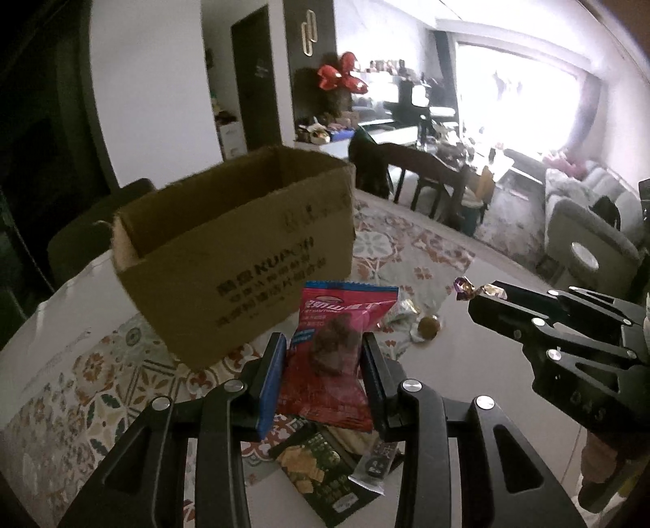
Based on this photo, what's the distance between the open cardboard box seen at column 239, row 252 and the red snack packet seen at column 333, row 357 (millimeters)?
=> Roughly 121 mm in a straight line.
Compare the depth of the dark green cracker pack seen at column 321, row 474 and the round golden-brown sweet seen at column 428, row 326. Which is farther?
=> It's the round golden-brown sweet.
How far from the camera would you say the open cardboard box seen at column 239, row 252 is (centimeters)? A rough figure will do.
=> 19 cm or so.
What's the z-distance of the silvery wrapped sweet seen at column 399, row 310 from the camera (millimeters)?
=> Around 274 mm.
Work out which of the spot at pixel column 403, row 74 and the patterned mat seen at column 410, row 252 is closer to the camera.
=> The patterned mat seen at column 410, row 252.
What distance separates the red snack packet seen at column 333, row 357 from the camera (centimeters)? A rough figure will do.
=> Estimated at 11 cm.
